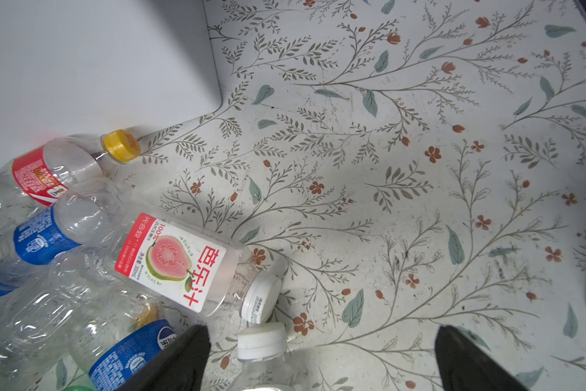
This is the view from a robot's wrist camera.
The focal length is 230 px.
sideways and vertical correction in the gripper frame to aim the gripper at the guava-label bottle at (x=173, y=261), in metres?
It's 0.124 metres to the left and 0.042 metres down in the gripper's frame.

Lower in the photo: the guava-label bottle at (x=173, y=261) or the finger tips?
The finger tips are lower in the photo.

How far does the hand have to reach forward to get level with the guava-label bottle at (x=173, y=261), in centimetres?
Roughly 9.7 centimetres ahead of the tips.

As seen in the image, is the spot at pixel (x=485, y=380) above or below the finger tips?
The spot at pixel (x=485, y=380) appears below the finger tips in the image.

